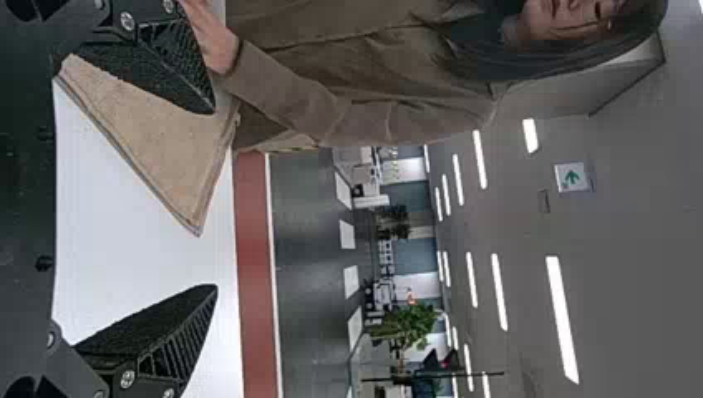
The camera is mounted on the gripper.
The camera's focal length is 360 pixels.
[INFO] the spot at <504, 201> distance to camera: 5.4 m
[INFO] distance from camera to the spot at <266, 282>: 2.9 m
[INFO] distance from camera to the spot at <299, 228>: 4.1 m
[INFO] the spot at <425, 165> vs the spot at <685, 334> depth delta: 7.2 m
